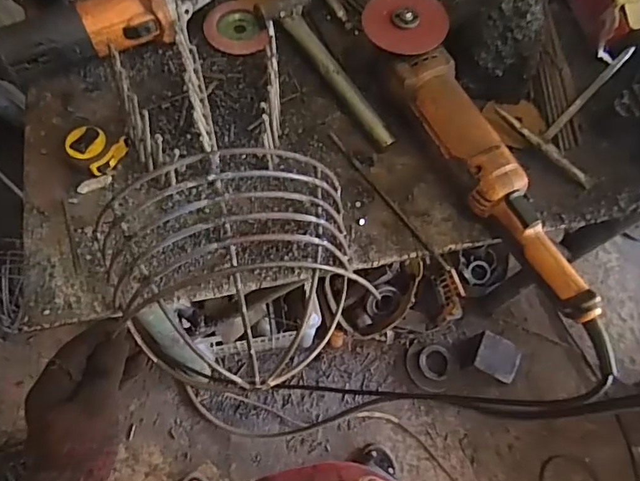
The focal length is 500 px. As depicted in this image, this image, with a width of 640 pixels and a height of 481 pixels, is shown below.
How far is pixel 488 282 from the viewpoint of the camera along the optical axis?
137.1cm

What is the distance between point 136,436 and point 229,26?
1045 mm

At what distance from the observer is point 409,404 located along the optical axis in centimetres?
131.1

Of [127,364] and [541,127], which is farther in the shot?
[541,127]

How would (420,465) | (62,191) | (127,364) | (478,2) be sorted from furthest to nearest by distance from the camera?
(420,465), (478,2), (62,191), (127,364)

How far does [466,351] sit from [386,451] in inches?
13.35

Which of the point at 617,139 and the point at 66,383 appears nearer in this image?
the point at 66,383

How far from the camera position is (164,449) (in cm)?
123.5

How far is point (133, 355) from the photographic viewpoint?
1.474 feet

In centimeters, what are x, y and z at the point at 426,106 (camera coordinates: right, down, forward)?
(11.1, -14.2, 52.8)

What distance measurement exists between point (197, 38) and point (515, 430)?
3.928 ft

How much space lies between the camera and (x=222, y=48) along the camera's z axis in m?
0.600

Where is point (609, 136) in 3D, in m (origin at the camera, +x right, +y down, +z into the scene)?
(0.330, -0.120, 0.592)

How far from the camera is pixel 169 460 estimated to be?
1.226m

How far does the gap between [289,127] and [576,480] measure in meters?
1.201

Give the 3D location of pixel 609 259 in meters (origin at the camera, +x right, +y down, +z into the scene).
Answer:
(0.817, 0.050, 1.485)

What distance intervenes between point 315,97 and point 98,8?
0.264 meters

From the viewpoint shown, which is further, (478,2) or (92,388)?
(478,2)

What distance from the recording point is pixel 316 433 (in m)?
1.267

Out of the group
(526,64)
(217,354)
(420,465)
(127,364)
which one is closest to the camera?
(127,364)

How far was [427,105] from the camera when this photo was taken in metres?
0.528

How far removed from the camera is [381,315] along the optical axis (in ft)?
3.991

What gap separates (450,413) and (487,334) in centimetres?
22.2
